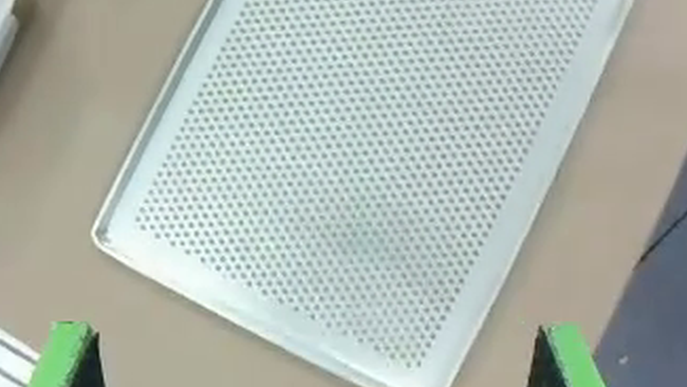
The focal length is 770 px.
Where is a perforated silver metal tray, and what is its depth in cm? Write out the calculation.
Pixel: (335, 176)
Endpoints: (199, 22), (544, 194)
Span in the image = √((544 - 199)² + (194 - 22)²) = 385 px
True span ≈ 30.7 cm
Depth = focal length · true span / span in the image = 770 · 30.7 / 385 = 61.4 cm
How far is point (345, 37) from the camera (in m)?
0.61
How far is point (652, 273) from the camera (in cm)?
144.7
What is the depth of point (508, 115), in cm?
59.5
